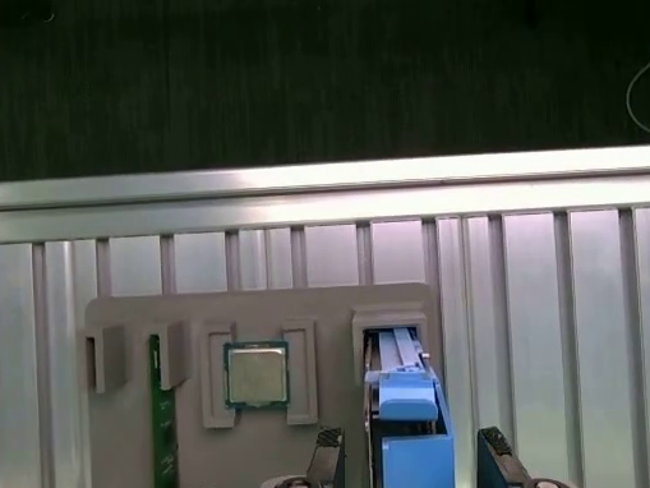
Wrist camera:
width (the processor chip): 35 millimetres
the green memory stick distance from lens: 278 millimetres
